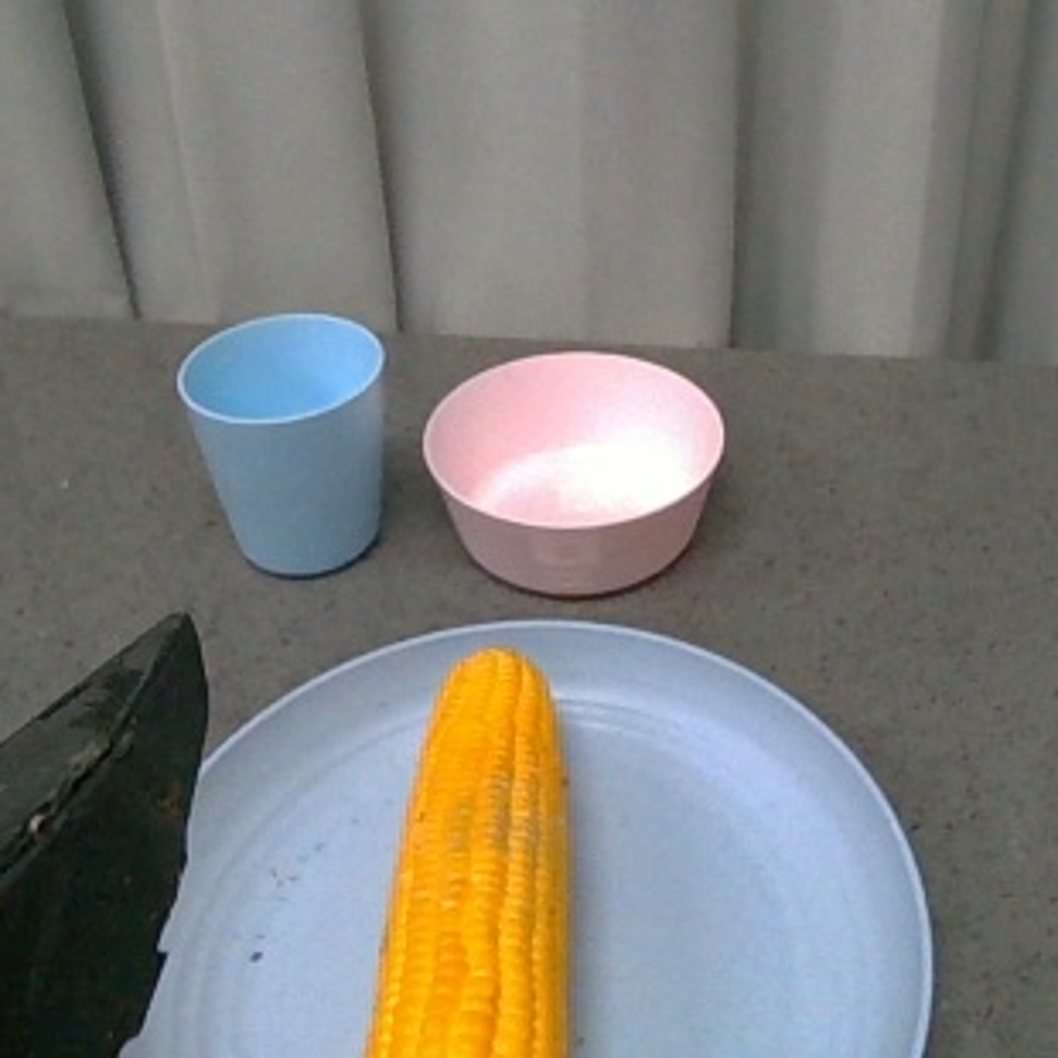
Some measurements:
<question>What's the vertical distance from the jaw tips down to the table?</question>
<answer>Roughly 0.283 metres.</answer>
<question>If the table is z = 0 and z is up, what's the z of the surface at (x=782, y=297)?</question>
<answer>Roughly 0.018 metres.</answer>
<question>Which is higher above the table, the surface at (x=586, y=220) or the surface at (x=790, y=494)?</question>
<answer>The surface at (x=586, y=220).</answer>
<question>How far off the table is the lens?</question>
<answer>Roughly 0.353 metres.</answer>
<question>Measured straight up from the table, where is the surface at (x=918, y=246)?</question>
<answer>Roughly 0.057 metres.</answer>
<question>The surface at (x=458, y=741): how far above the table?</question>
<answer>Roughly 0.050 metres.</answer>
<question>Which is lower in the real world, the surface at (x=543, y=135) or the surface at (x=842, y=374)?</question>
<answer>The surface at (x=842, y=374).</answer>
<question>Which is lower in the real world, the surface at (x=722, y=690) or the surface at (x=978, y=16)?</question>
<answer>The surface at (x=722, y=690).</answer>
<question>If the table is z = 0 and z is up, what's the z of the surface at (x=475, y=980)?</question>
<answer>Roughly 0.055 metres.</answer>
